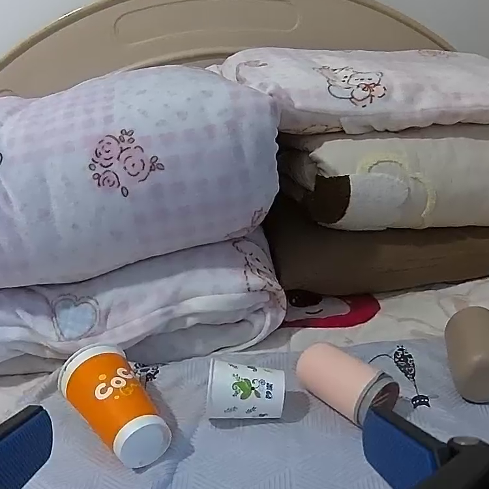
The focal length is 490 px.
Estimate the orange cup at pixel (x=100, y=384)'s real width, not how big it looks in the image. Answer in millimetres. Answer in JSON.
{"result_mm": 70}

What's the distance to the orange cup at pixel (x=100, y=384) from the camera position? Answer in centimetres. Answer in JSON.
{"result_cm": 50.2}

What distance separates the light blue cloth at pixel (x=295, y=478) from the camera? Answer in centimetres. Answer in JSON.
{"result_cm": 44.7}

